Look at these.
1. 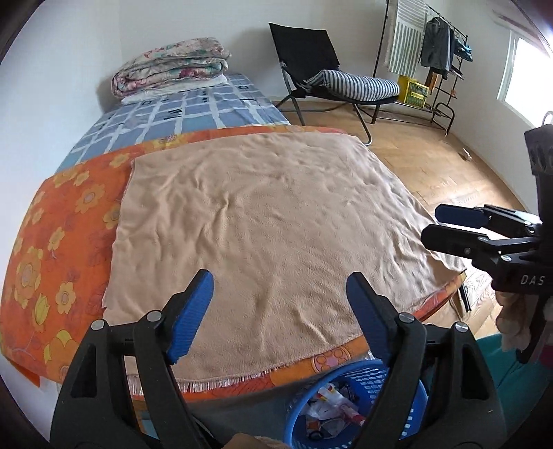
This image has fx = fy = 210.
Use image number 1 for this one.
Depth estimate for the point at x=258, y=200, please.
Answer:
387 millimeters
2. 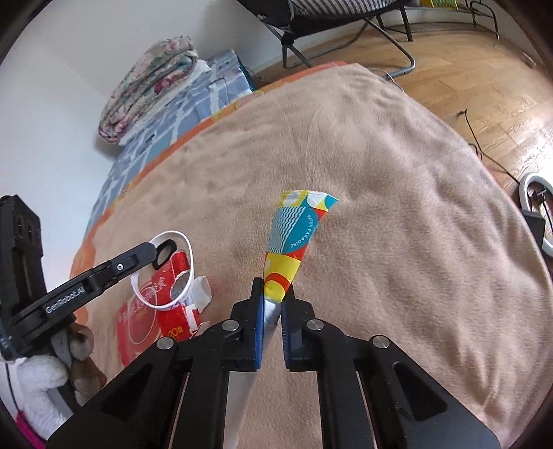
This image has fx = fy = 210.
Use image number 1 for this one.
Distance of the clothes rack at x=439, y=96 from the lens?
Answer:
1789 millimeters
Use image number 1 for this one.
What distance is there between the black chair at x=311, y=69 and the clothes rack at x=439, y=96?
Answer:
1930 millimeters
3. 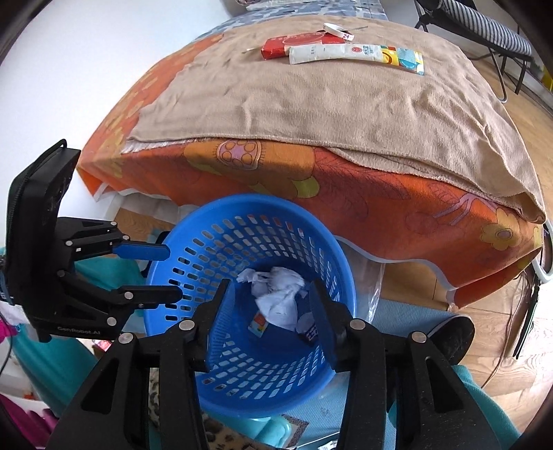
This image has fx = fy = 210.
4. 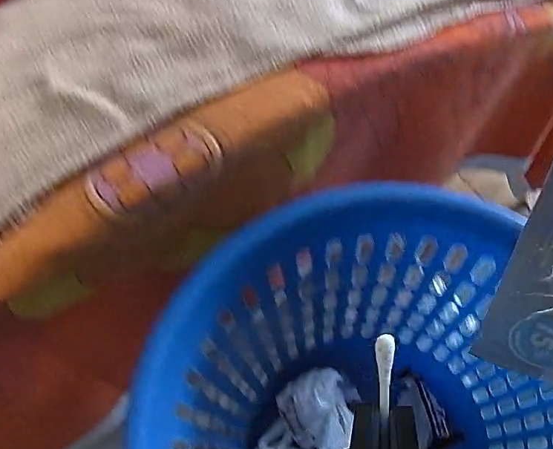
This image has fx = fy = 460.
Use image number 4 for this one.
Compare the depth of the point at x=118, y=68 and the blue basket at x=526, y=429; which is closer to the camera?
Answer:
the point at x=118, y=68
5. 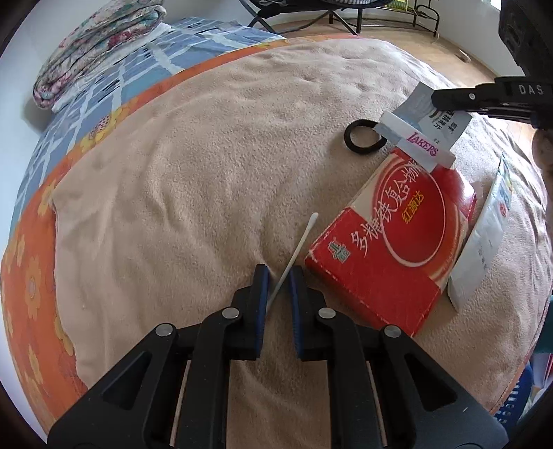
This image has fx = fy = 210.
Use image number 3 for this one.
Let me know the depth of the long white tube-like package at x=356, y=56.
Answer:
200 millimeters
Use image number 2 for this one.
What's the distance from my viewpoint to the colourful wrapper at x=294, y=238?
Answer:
94 millimeters
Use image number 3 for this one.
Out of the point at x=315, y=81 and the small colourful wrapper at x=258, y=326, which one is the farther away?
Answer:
the small colourful wrapper at x=258, y=326
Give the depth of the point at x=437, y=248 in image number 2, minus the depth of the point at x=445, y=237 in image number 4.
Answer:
-124 millimeters
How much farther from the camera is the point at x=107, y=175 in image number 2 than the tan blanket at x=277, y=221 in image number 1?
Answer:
600 millimeters
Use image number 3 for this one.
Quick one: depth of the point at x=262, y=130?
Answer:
207 millimeters
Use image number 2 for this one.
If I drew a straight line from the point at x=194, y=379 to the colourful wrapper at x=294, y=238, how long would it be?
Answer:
69 millimeters
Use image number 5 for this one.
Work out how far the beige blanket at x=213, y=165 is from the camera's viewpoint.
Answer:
157 millimeters
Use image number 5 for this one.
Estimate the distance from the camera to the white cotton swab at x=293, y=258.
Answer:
126 millimeters
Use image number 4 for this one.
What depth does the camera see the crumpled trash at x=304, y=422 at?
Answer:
348 millimeters
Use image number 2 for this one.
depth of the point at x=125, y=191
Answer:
461 millimeters
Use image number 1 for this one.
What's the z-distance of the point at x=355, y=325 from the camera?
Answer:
257 millimeters
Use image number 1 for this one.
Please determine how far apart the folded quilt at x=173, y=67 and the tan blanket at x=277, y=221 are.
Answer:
1199 millimeters
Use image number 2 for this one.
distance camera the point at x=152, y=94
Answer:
843 millimeters
